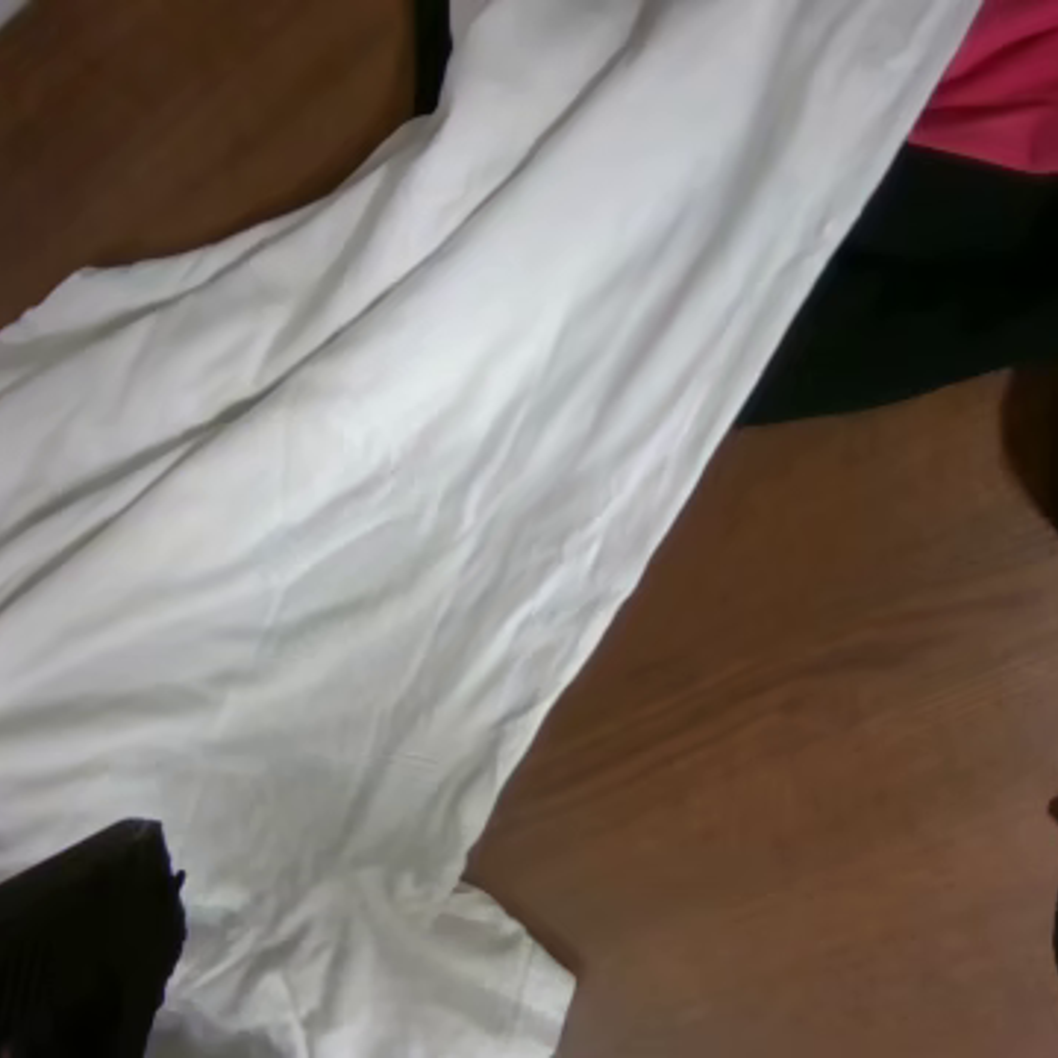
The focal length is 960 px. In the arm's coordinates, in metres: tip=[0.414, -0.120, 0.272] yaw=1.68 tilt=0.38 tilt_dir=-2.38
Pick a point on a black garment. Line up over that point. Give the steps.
Black garment: at (1000, 268)
Where the gripper would land: (796, 528)
Gap right in the image ~ 0.068 m
Gap up in the image ~ 0.093 m
Image right, in the arm's axes = (cos(yaw), sin(yaw)) = (cos(1.68), sin(1.68)) = (-0.109, 0.994)
Image up, in the arm's axes = (-sin(yaw), cos(yaw)) = (-0.994, -0.109)
Move = gap right * image right + gap up * image up = 0.068 * (-0.109, 0.994) + 0.093 * (-0.994, -0.109) = (-0.100, 0.057) m
Target = tip + move = (0.414, -0.120) + (-0.100, 0.057) = (0.314, -0.063) m
Distance to move = sqrt((-0.100)**2 + 0.057**2) = 0.115 m
Already lined up (within 0.02 m)? 0.115 >= 0.02, so no
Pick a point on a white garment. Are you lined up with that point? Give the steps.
White garment: at (192, 574)
Where the gripper would land: (796, 528)
Gap right in the image ~ -0.266 m
Gap up in the image ~ -0.030 m
Image right, in the arm's axes = (cos(yaw), sin(yaw)) = (cos(1.68), sin(1.68)) = (-0.109, 0.994)
Image up, in the arm's axes = (-sin(yaw), cos(yaw)) = (-0.994, -0.109)
Move = gap right * image right + gap up * image up = -0.266 * (-0.109, 0.994) + (-0.030) * (-0.994, -0.109) = (0.059, -0.261) m
Target = tip + move = (0.414, -0.120) + (0.059, -0.261) = (0.473, -0.381) m
Distance to move = sqrt(0.059**2 + (-0.261)**2) = 0.268 m
Lined up (within 0.02 m)? 0.268 >= 0.02, so no
